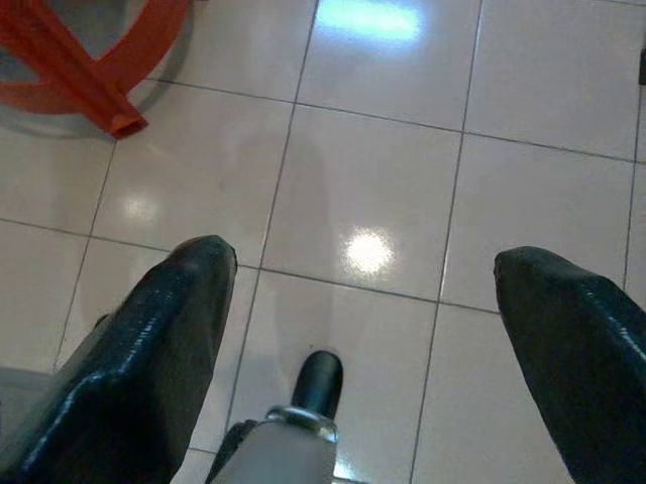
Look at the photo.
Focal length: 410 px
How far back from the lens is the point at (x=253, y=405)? 62.6 centimetres.
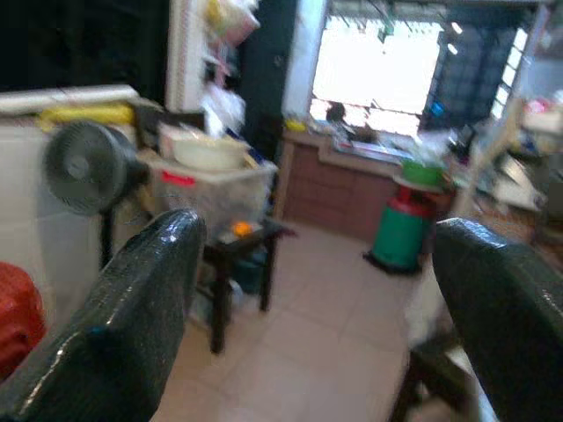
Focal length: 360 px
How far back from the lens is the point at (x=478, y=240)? 8.1 centimetres.
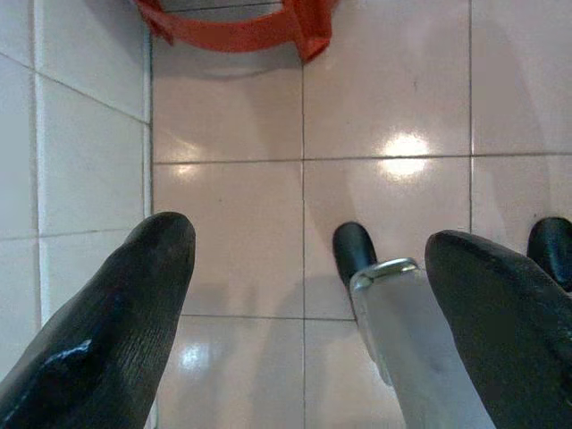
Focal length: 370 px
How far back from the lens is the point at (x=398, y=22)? 62.4 centimetres.
